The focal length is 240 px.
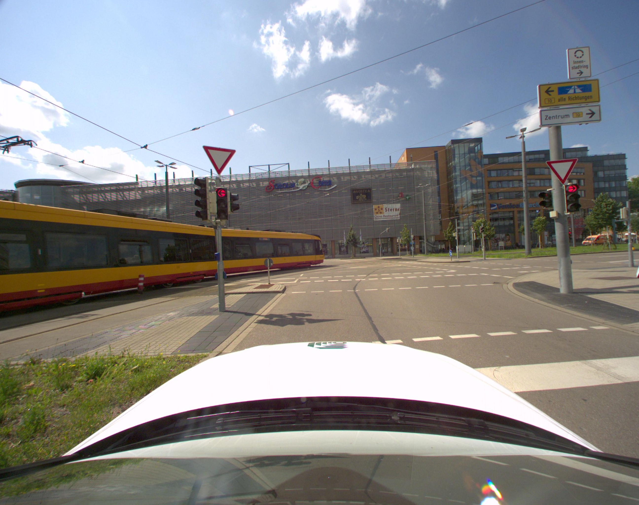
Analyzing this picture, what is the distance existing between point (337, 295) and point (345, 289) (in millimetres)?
1231

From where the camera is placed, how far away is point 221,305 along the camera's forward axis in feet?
23.2

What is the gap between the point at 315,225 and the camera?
2451 inches

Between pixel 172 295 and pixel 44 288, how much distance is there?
346 centimetres

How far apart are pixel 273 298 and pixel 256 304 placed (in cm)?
98

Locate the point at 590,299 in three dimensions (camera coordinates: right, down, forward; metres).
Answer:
(6.94, 1.23, 6.23)

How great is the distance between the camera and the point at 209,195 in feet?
20.5

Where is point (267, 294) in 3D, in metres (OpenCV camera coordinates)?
(-2.02, 1.54, 8.53)

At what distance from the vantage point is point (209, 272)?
14.6 m

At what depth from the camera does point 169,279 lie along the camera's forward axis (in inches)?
467

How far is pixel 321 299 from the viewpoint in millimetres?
7545

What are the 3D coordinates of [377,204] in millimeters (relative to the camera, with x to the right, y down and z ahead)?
(13683, -11750, 61323)

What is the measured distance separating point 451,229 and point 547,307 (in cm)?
5295

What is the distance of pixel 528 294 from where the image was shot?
7317 mm

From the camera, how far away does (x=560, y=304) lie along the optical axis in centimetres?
593

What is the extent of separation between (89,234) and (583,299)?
51.8ft

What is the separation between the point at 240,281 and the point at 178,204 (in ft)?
207

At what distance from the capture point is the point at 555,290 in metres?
7.59

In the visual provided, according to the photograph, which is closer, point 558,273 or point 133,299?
point 133,299

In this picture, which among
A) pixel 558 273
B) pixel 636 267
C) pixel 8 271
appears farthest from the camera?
pixel 558 273

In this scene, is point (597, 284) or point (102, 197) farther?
point (102, 197)

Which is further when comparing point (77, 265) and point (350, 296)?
point (77, 265)

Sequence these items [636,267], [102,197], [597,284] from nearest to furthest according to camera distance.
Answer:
[636,267], [597,284], [102,197]
